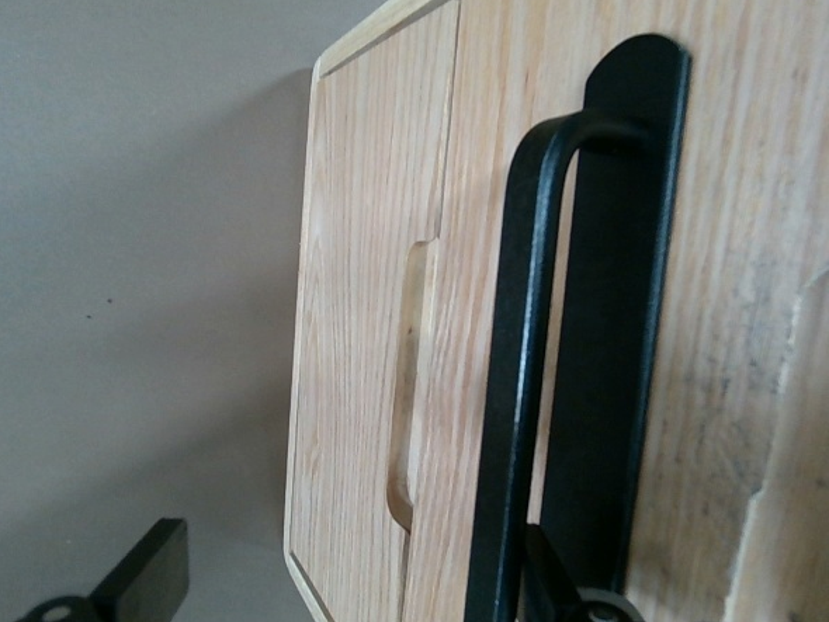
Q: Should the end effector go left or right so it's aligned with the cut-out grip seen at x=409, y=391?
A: right
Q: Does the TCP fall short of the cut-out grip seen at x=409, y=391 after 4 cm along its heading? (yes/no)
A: Yes.
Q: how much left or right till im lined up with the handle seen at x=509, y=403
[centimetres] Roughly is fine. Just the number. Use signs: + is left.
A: -4
